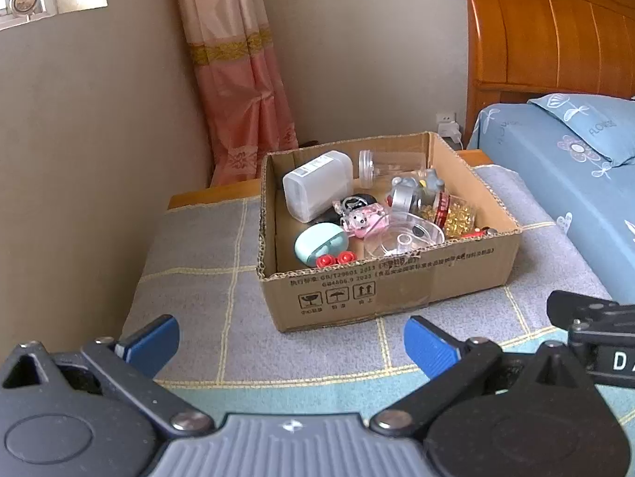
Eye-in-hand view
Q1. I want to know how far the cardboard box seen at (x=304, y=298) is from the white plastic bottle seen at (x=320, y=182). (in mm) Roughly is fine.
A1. Roughly 163 mm.

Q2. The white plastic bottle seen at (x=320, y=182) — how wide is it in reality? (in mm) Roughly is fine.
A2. roughly 58 mm

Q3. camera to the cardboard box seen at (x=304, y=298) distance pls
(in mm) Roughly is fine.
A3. It's 299 mm away.

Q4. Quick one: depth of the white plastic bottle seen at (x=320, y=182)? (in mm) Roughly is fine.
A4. It's roughly 411 mm from the lens.

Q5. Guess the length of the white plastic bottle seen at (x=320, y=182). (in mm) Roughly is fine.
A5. It's 95 mm long.

